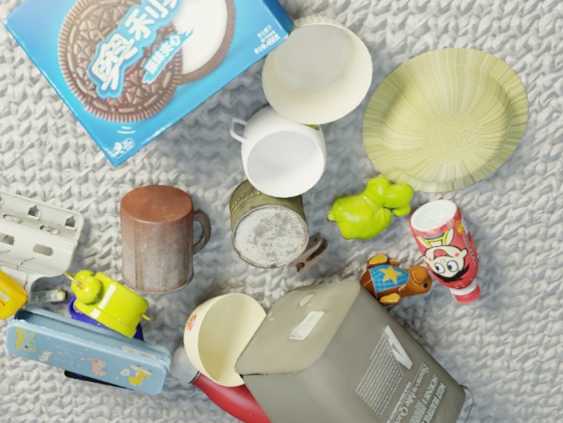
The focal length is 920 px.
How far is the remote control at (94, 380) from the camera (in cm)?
129.2
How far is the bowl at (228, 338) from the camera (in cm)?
119.5
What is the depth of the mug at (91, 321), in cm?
120.5
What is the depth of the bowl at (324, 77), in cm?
98.5
